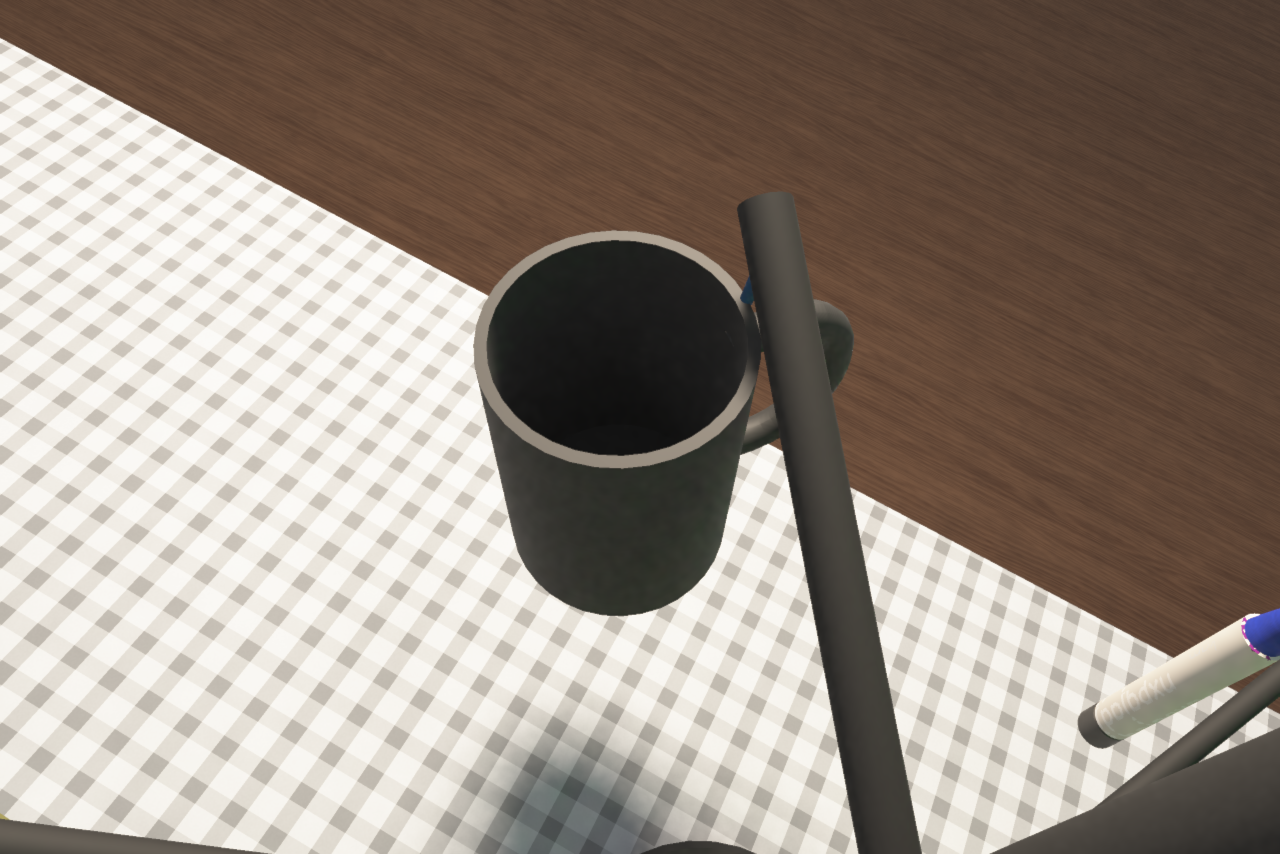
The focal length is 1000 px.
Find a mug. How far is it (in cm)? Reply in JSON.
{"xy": [624, 387], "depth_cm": 30.3}
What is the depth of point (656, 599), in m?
0.288
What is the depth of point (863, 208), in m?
1.909
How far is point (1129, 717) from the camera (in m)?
0.324
